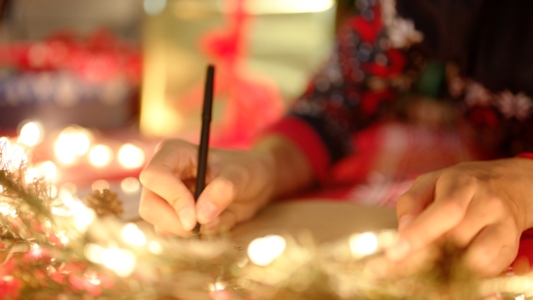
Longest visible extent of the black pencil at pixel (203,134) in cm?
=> Around 13.7 centimetres, longest side.
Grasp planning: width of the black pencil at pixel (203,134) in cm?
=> Just about 0.7 centimetres.
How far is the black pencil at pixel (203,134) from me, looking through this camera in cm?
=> Its depth is about 61.9 centimetres.
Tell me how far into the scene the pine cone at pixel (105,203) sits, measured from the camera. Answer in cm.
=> Roughly 60.4 centimetres from the viewpoint.
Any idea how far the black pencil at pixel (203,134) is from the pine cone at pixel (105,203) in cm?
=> That's roughly 9.6 centimetres.
